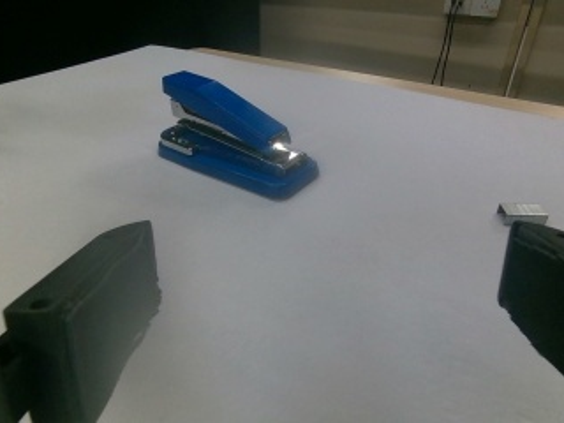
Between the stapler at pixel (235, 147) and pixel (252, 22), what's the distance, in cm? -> 124.8
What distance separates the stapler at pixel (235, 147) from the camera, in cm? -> 27.6
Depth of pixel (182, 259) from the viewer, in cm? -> 21.2
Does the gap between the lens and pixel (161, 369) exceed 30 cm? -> nope
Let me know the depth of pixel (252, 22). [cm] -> 135.3
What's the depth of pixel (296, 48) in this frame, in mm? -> 1654
